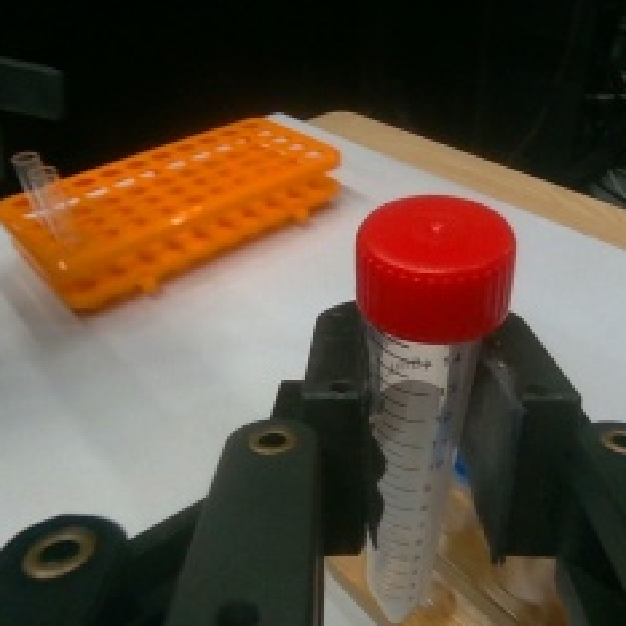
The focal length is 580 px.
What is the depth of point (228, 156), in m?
0.481
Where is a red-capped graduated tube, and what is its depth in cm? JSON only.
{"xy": [434, 252], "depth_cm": 7.4}
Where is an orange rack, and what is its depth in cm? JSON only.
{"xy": [164, 207], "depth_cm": 41.2}
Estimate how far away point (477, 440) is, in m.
0.089
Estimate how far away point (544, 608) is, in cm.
14.9
